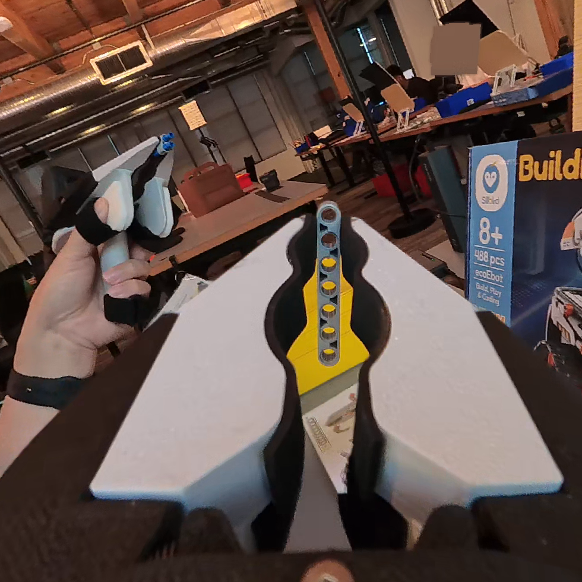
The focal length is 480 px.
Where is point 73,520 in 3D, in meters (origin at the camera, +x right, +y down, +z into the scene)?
(-0.027, 0.029, 0.066)

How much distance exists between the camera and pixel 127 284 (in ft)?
1.386

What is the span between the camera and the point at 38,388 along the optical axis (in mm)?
422

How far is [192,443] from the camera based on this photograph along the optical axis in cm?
7.3

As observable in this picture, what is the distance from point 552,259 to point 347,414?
0.971 ft

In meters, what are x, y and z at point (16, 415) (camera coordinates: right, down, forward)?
(-0.220, 0.099, 0.423)

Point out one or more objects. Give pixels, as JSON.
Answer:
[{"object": "yellow bin", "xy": [309, 358]}]

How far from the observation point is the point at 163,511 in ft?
0.216

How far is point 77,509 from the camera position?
6.7 centimetres

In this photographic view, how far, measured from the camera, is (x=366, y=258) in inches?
4.33

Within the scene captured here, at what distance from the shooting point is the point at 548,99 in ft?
6.294

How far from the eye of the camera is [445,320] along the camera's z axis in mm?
91
